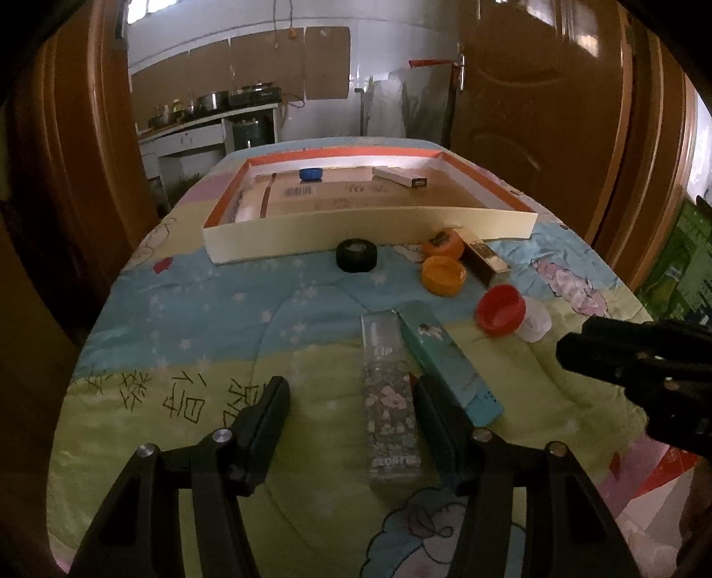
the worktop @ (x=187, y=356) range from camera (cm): 13.3
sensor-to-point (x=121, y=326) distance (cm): 14.4
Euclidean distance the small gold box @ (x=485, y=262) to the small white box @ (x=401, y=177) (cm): 17.7
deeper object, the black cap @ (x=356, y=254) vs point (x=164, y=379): black cap @ (x=356, y=254)
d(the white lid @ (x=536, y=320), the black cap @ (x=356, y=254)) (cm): 12.9
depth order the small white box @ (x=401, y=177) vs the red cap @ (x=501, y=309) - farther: small white box
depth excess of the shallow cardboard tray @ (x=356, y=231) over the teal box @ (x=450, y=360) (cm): 7.4
